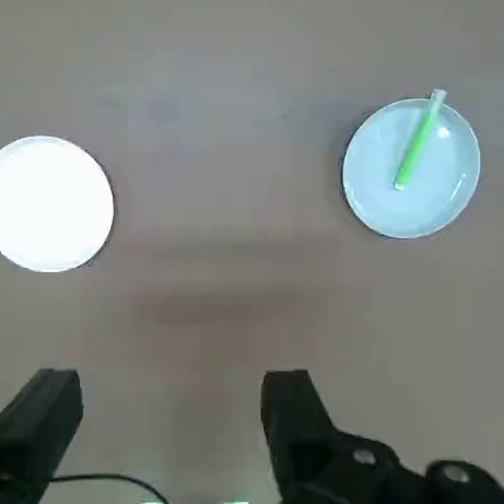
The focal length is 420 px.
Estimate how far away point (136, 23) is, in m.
0.546
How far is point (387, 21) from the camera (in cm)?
54.6
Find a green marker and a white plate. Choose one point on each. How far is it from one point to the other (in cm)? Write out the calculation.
Green marker: pixel (412, 156), depth ≈ 55.8 cm
White plate: pixel (440, 191), depth ≈ 57.8 cm
Difference across the image ≈ 6.5 cm
Depth difference = 57.8 - 55.8 = 2.0 cm
Total distance = sqrt(difference across the image^2 + depth difference^2) = sqrt(6.5^2 + 2.0^2) = 6.8 cm
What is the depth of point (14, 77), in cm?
55.7
